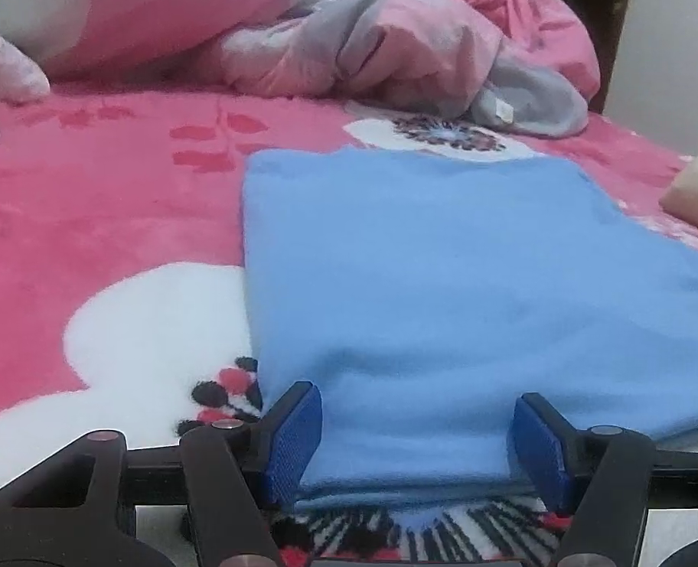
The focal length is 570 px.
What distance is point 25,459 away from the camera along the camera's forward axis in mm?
122

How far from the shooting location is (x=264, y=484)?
0.304 ft

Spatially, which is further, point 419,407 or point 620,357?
point 620,357

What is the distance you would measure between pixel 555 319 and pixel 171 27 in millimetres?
606

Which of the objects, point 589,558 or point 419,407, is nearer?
point 589,558

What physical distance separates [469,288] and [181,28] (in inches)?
22.68

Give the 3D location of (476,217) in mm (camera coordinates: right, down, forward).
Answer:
(65, -34, 288)

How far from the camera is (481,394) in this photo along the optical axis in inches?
6.23

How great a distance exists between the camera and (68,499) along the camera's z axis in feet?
0.272

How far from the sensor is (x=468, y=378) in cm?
16.6

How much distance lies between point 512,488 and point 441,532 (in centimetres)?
2.4

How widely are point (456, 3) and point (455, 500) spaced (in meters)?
0.656

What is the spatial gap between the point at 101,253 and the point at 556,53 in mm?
1103

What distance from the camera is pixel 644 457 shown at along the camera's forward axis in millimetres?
83

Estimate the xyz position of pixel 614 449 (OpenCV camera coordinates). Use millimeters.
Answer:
(44, 28, 86)

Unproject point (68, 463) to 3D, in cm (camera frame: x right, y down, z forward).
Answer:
(-4.8, 3.0, 8.6)

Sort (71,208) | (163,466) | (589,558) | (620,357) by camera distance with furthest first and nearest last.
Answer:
(71,208)
(620,357)
(163,466)
(589,558)

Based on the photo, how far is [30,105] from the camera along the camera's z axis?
0.524m

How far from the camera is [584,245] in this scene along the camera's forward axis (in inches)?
10.53

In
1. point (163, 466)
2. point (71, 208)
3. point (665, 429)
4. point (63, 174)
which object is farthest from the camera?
point (63, 174)

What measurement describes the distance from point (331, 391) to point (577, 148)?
63.8 centimetres

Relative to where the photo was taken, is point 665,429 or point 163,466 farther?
point 665,429

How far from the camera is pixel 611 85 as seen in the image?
205.6cm
